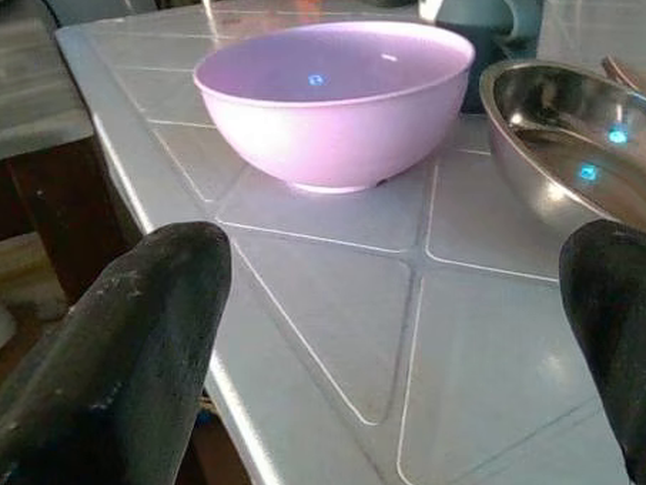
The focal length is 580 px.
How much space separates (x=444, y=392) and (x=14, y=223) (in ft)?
1.280

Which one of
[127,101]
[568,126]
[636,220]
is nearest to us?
[636,220]

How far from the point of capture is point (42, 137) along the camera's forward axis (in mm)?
422

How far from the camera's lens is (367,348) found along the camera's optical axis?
20.6cm

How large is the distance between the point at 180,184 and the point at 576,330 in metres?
0.264

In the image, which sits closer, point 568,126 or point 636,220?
point 636,220

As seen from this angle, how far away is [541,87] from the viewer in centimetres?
27.4

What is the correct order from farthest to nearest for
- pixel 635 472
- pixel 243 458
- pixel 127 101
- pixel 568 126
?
pixel 127 101, pixel 568 126, pixel 243 458, pixel 635 472

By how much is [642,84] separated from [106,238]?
1.380 feet

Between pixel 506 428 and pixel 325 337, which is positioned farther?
pixel 325 337

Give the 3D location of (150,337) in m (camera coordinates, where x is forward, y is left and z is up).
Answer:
(0.068, 0.020, -0.011)

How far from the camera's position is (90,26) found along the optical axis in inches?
26.55

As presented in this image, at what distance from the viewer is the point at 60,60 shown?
1.800 feet

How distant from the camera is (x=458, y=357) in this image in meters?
0.198

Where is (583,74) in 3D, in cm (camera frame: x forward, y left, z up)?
(27.5, -12.9, 8.3)

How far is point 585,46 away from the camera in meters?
0.493

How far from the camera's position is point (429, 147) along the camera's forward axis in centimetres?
27.3

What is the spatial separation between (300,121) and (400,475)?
0.141 m

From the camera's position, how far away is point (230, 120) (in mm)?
258

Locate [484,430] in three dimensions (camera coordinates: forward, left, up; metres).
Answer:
(0.172, -0.048, -0.056)

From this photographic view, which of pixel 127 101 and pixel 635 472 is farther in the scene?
pixel 127 101

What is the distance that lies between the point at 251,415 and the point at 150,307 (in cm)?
12.6
